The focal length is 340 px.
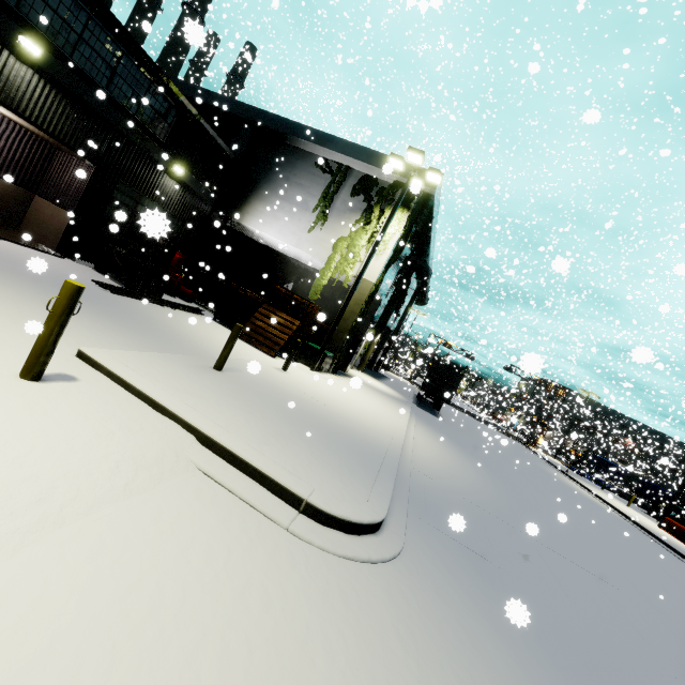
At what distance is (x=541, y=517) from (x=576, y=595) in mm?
5133

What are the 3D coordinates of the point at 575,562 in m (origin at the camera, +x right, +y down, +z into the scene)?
(5.67, 5.36, 8.34)

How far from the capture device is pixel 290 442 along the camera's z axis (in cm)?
596

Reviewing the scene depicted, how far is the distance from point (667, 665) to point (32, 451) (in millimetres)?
9488

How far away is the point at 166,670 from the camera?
2.13 metres

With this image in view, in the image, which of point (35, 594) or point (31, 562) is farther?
point (31, 562)

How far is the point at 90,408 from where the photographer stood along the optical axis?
4.22 meters

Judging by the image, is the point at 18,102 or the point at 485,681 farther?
the point at 18,102

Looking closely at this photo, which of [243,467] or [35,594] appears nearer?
[35,594]

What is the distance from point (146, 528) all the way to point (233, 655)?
1.31m

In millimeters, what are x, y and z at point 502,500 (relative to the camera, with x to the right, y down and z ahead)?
(5015, 4948, 10734)

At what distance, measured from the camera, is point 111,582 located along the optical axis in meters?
2.48

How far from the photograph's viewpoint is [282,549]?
12.1 ft

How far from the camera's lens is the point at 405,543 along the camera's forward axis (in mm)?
5141

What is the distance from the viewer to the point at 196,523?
3424mm

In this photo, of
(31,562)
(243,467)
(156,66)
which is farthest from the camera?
(156,66)

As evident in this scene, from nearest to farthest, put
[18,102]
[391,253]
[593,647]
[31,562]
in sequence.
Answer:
[31,562]
[593,647]
[18,102]
[391,253]

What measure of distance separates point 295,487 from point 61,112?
13.8 meters

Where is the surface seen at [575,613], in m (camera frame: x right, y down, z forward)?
(3.88, 4.52, 5.70)

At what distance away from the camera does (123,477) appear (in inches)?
135

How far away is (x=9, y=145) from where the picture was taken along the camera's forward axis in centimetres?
1154

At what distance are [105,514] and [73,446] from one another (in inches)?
34.3

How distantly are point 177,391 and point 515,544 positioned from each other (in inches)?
302
